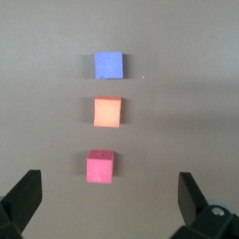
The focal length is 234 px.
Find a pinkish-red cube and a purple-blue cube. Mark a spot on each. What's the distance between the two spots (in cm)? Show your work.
Pinkish-red cube: pixel (99, 167), depth ~ 55.2 cm
Purple-blue cube: pixel (109, 65), depth ~ 52.1 cm
Offset across the image ~ 23.9 cm
Depth offset = 55.2 - 52.1 = 3.1 cm
Distance = sqrt(offset across the image**2 + depth offset**2) = sqrt(23.9**2 + 3.1**2) = 24.1 cm
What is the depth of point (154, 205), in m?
0.626
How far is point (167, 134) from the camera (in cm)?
60.0
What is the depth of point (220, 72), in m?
0.578
